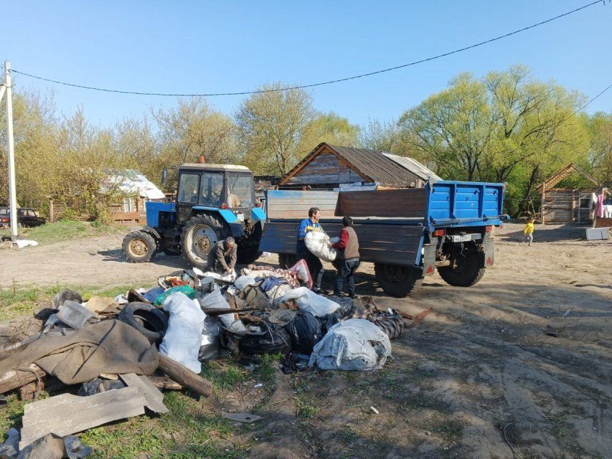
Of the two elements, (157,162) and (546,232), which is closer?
(546,232)

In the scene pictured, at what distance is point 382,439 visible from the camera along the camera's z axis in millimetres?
3381

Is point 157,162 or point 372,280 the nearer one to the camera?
point 372,280

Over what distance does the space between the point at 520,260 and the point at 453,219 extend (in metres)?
6.16

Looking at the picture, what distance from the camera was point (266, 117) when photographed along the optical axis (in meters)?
30.7

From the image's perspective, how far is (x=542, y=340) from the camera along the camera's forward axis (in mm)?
5641

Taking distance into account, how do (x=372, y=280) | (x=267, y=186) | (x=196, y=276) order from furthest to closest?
(x=267, y=186)
(x=372, y=280)
(x=196, y=276)

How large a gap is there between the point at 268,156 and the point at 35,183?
1404 cm

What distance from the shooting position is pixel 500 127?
27406 mm

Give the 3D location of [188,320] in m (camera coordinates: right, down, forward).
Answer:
(-1.24, 0.95, 4.85)

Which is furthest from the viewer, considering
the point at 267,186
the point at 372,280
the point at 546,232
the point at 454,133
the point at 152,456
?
the point at 454,133

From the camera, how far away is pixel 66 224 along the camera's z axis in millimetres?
19188

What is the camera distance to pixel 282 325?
5.32 metres

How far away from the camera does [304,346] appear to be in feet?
17.0

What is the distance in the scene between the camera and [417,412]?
12.3ft

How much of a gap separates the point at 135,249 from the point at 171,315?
738cm

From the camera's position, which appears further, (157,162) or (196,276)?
(157,162)

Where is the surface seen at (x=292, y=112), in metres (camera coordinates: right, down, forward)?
(-0.90, -7.74, 30.52)

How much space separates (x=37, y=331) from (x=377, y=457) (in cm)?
422

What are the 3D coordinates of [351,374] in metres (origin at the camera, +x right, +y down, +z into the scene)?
(0.44, 1.42, 4.53)

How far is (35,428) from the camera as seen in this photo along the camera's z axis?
3.20 meters

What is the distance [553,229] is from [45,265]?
57.8 ft

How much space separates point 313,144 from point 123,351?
28238mm
